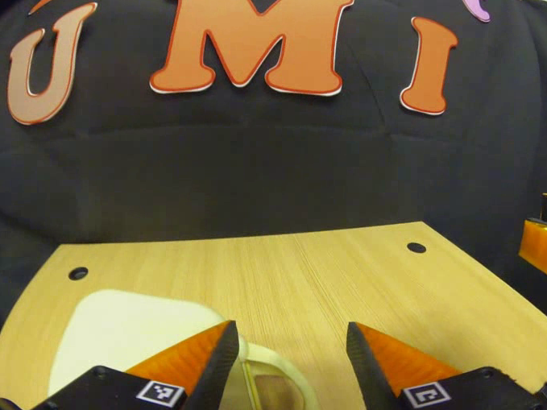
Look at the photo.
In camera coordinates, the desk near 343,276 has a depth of 20.3 inches.
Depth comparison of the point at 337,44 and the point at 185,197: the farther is the point at 185,197.
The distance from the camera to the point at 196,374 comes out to 3.2 inches.
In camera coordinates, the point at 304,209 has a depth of 24.7 inches.
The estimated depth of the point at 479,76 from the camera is 19.4 inches.
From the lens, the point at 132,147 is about 18.2 inches away.
